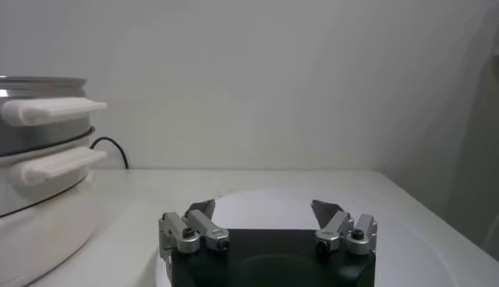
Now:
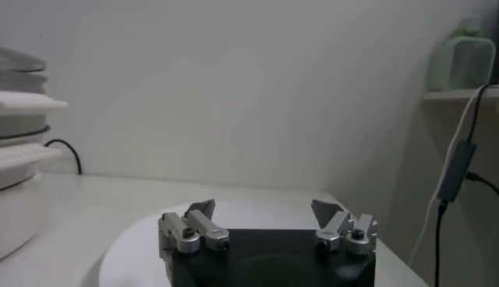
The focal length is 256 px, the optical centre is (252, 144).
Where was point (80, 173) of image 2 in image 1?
[127, 168]
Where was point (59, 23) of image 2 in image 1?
[91, 21]
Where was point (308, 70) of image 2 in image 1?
[350, 39]
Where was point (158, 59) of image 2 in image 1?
[189, 47]
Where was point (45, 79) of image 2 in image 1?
[84, 81]
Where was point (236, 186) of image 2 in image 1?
[279, 172]
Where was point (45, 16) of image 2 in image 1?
[78, 17]
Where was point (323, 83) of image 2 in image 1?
[369, 52]
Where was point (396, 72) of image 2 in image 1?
[459, 28]
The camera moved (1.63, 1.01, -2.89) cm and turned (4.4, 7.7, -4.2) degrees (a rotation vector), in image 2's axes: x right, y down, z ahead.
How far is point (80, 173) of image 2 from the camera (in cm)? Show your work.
Match in image 1: (127, 168)
Lens distortion: small
Without the rotation = (127, 168) rotated by (-4.4, -7.7, 4.2) degrees = (77, 179)
Shift in y = 179 - 173 = 6 px, too small to triangulate
Estimated depth ≈ 62.9 cm
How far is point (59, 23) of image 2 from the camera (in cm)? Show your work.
Match in image 1: (91, 21)
Lens distortion: small
Without the rotation = (91, 21) rotated by (-4.4, -7.7, 4.2) degrees = (55, 21)
Shift in x = 55 - 59 = -4 px, too small to triangulate
Estimated depth ≈ 57.2 cm
